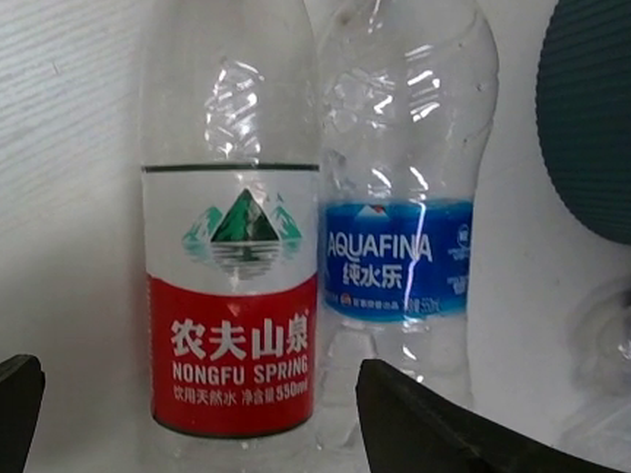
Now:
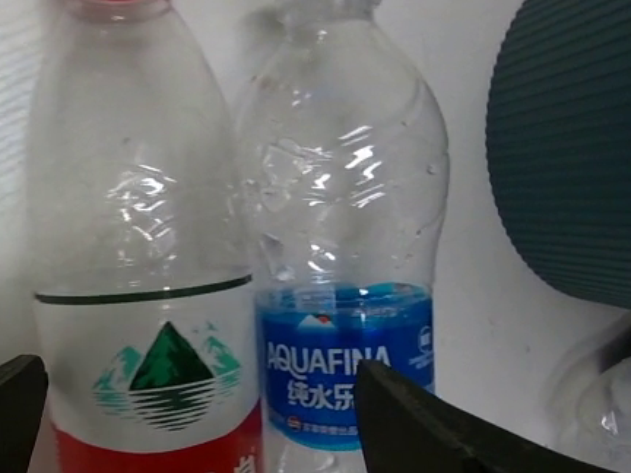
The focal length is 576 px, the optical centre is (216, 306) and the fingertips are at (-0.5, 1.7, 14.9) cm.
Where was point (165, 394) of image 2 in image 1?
[239, 248]
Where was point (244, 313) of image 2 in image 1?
[310, 197]
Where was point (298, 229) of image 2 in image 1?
[361, 140]
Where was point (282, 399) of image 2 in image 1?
[338, 280]
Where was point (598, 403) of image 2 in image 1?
[617, 332]
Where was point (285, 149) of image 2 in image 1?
[356, 77]
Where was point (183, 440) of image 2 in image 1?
[250, 288]
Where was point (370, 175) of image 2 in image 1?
[427, 88]
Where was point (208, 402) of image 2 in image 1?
[272, 260]
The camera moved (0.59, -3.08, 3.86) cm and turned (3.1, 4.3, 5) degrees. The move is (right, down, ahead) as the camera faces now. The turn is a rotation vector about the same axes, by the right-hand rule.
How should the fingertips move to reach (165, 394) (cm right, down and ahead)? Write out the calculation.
In image 1: (239, 248)
Lens distortion: small
Without the rotation = (239, 248) rotated by (-3.1, -4.3, -5) degrees = (192, 279)
Shift in y = 279 − 394 = -115 px
Pixels from centre = 279 − 306 = -27 px
Depth = (focal length × move down − pixels from centre × move ahead) ÷ shift = (576 × (-3.08) − (-27) × 3.86) ÷ (-115) = (-1774.08 − (-104.22)) ÷ (-115) = -1669.86 ÷ (-115) = 14.5 cm
Right of the camera = (x − centre x) × depth ÷ focal length = (165 − 216) × 14.5 ÷ 576 = -1.3 cm
Down from the camera = (y − centre y) × depth ÷ focal length = (394 − 306) × 14.5 ÷ 576 = 2.2 cm
Offset = (right, down, depth) − fingertips = (-1.3, 2.2, 14.5) − (-0.5, 1.7, 14.9) = (-0.8, 0.5, -0.4) cm
Is that point where the fingertips would close? yes
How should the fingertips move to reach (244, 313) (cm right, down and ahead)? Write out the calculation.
In image 1: (310, 197)
Lens distortion: small
Without the rotation = (310, 197) rotated by (-3.1, -4.3, -5) degrees = (257, 224)
Shift in y = 224 − 313 = -89 px
Pixels from centre = 224 − 306 = -82 px
Depth = (focal length × move down − pixels from centre × move ahead) ÷ shift = (576 × (-3.08) − (-82) × 3.86) ÷ (-89) = (-1774.08 − (-316.52)) ÷ (-89) = -1457.56 ÷ (-89) = 16.4 cm
Right of the camera = (x − centre x) × depth ÷ focal length = (244 − 216) × 16.4 ÷ 576 = 0.8 cm
Down from the camera = (y − centre y) × depth ÷ focal length = (313 − 306) × 16.4 ÷ 576 = 0.2 cm
Offset = (right, down, depth) − fingertips = (0.8, 0.2, 16.4) − (-0.5, 1.7, 14.9) = (1.3, -1.5, 1.5) cm
Is that point where the fingertips would close? no
